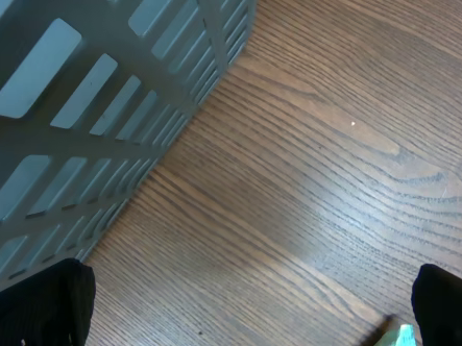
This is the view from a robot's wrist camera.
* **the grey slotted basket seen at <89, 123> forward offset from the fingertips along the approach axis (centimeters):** 5.4
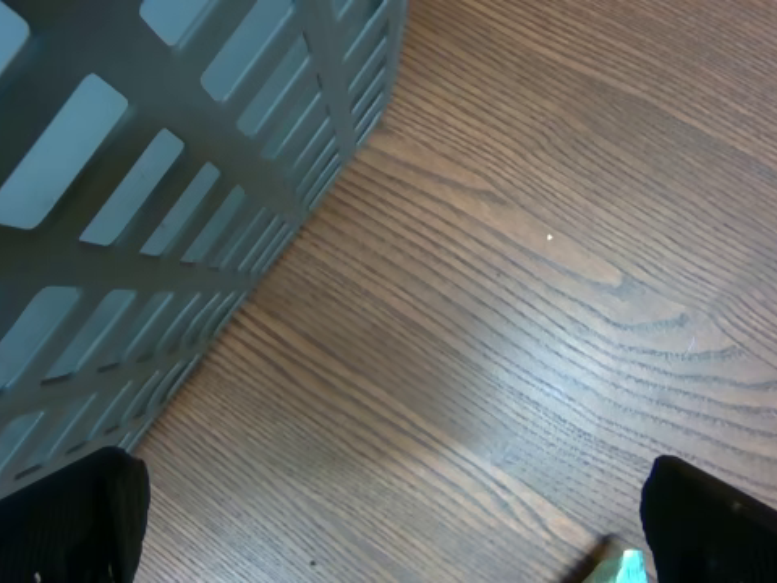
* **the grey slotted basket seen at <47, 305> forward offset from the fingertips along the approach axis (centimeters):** 3.1
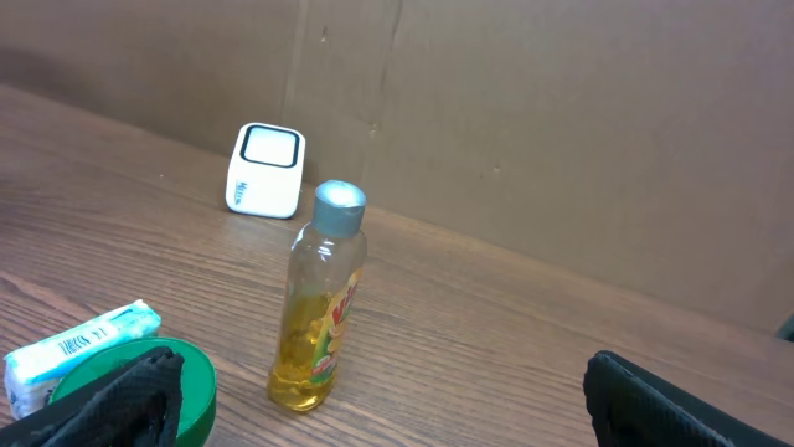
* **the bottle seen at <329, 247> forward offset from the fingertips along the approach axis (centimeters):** 13.9
